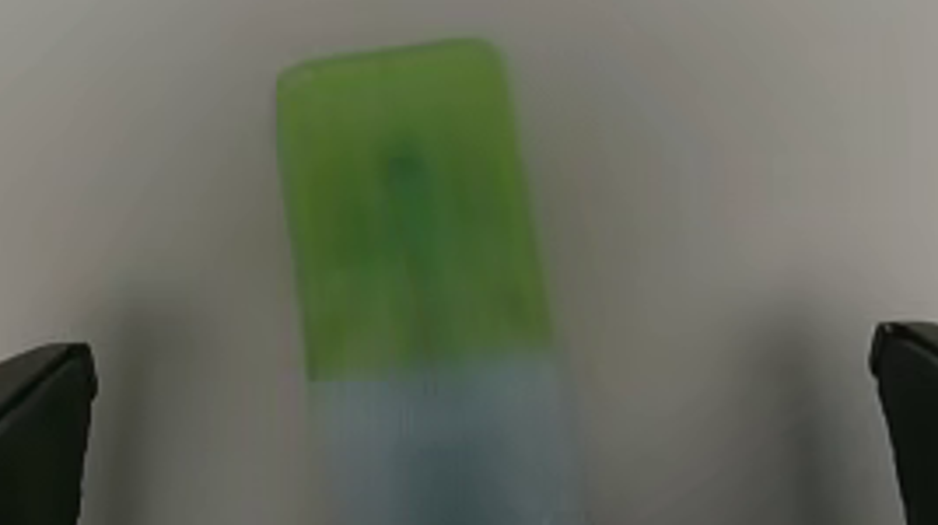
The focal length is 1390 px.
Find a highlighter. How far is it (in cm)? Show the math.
Pixel: (446, 467)
Edges: (329, 510), (578, 475)
Span in pixels = sqrt((578 - 329)**2 + (510 - 475)**2) = 251 px
Actual span ~ 2.6 cm
Depth = focal length * actual span / span in pixels = 1390 * 2.6 / 251 = 14.4 cm
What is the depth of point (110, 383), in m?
0.154
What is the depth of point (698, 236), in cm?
15.1
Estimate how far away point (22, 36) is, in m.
0.161
